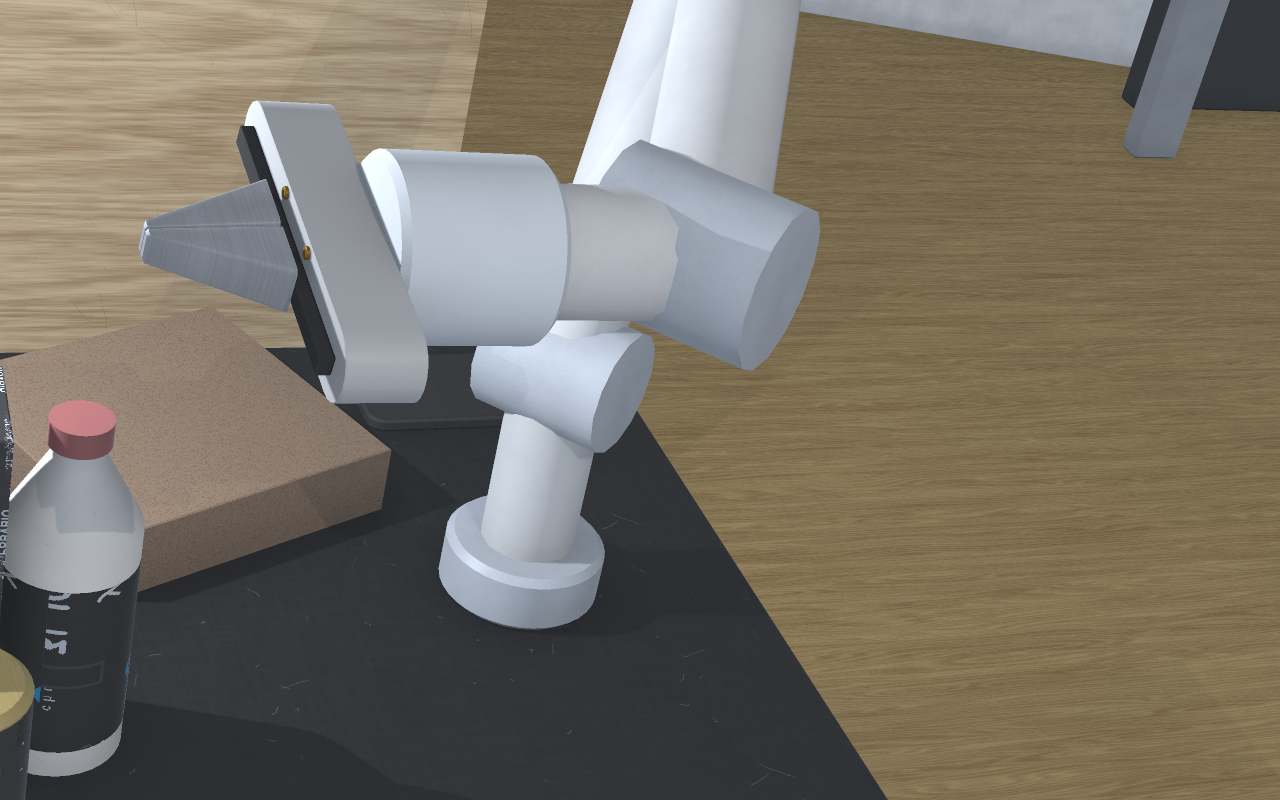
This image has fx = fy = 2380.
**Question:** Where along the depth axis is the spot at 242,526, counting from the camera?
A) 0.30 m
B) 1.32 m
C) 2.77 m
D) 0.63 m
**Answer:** B) 1.32 m

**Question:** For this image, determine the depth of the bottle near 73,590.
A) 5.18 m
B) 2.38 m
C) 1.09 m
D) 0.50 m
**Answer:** C) 1.09 m

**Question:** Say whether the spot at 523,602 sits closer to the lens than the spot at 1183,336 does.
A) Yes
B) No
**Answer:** A) Yes

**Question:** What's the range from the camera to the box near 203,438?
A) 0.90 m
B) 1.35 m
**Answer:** B) 1.35 m

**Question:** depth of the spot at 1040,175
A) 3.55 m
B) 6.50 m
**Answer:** A) 3.55 m

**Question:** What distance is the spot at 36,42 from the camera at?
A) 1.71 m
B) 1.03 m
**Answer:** A) 1.71 m

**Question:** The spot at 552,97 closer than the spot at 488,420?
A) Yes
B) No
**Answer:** B) No

